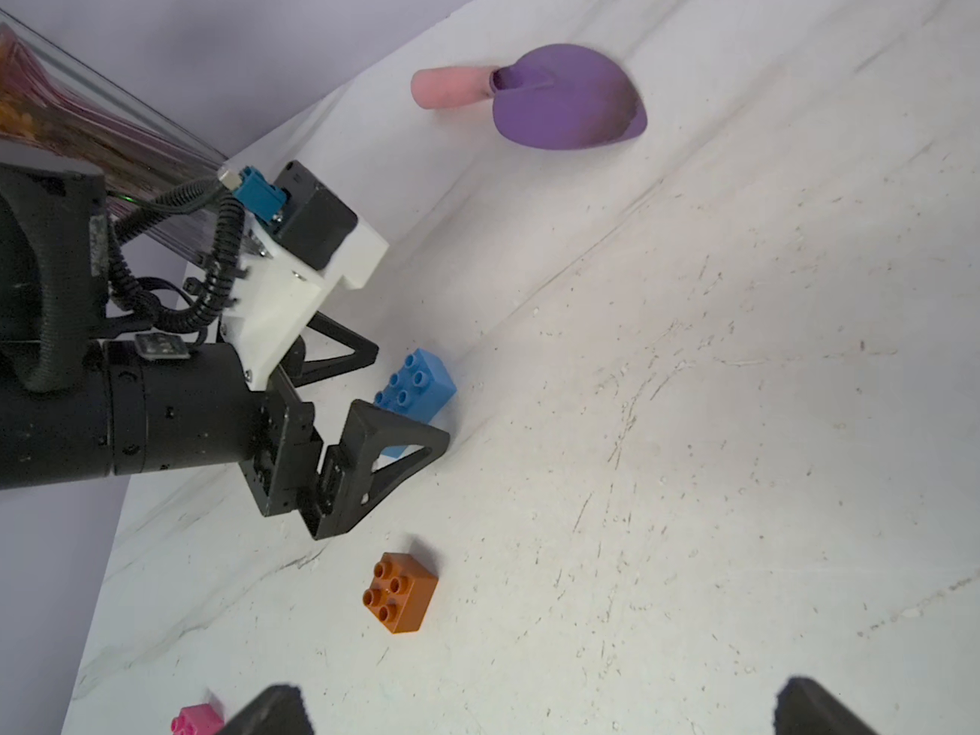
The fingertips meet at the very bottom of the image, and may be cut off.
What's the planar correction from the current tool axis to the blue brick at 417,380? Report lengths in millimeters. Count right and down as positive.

-75, 32

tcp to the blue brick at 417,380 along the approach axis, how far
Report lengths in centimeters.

23.3

